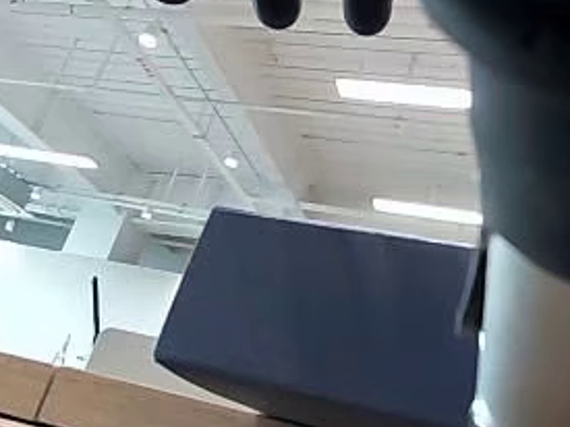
(1) Please verify whether the lens is less than 1 inch from the spot at (508, 44). Yes or no?
Solution: No.
(2) How much distance separates the camera from the spot at (521, 245)? In inches, please.
Solution: 2.3
(3) What distance is there between the spot at (517, 92) and the spot at (301, 226)? In inches, please.
Solution: 5.2
(4) Judging from the image, how far is the spot at (508, 44) from the spot at (3, 365)? In inches, please.
Solution: 9.0
(5) What's the depth of the spot at (301, 226) in this frame? In inches, please.
Solution: 7.1
(6) The spot at (3, 365) vs the spot at (477, 44): is the first one nearer the camera? Yes or no?
Solution: No.
